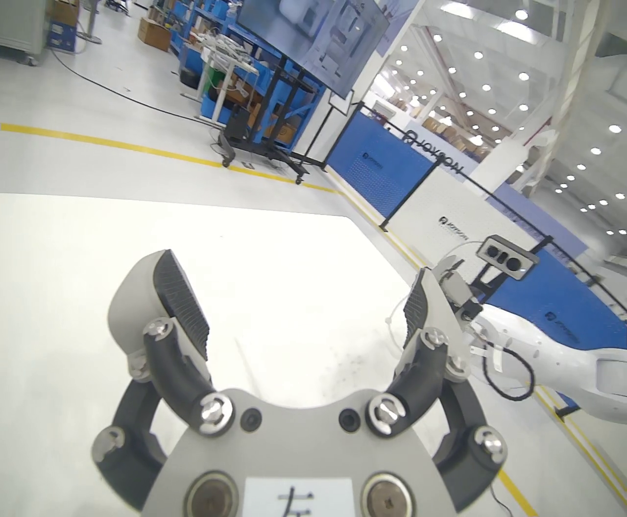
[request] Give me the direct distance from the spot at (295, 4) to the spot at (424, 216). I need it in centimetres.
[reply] 247
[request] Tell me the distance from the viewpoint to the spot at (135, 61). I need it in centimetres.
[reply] 313
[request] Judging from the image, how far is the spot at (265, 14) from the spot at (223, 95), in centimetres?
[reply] 136
